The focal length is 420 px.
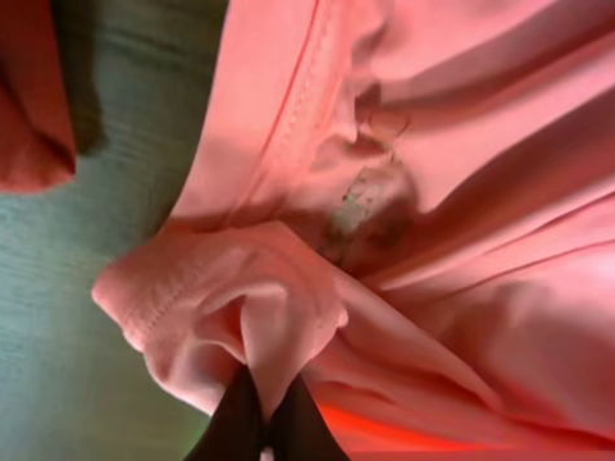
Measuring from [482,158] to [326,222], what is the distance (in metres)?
0.038

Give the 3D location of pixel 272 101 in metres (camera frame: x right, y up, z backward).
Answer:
(-0.007, 0.026, -0.084)

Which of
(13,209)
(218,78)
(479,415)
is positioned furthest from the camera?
(479,415)

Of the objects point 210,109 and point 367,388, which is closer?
point 210,109

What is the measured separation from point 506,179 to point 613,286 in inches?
1.97

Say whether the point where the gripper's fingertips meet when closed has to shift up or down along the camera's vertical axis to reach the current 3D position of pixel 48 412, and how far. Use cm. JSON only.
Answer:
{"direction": "down", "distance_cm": 4.9}

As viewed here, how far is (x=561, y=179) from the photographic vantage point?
97 millimetres

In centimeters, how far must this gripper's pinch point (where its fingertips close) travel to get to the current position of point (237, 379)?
1.7

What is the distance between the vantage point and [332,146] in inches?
3.62

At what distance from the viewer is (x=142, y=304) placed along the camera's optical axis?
9.5 cm

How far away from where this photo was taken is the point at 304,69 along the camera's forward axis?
81mm

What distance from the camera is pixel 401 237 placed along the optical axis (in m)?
0.108

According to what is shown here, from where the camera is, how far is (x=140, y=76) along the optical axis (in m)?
0.083

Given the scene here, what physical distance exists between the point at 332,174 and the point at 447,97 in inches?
1.13

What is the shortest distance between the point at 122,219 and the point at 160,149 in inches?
1.00

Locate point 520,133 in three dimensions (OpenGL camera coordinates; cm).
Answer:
(4.5, 2.1, -9.3)

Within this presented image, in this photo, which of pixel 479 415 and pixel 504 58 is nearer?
pixel 504 58

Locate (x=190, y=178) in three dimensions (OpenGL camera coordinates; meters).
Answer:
(-0.027, 0.012, -0.095)

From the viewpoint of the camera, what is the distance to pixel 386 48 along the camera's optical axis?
0.267 feet

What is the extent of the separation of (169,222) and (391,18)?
0.067 m

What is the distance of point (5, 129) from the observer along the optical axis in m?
0.075

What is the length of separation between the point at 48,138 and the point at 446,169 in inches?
3.46

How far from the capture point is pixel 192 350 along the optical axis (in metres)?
0.093

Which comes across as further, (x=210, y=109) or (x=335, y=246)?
(x=335, y=246)

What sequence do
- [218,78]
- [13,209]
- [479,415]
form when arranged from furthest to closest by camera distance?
1. [479,415]
2. [13,209]
3. [218,78]

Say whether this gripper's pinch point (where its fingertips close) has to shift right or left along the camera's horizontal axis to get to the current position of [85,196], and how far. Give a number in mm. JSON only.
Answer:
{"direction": "left", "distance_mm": 48}

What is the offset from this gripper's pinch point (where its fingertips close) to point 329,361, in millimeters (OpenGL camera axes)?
(15, -3, -22)
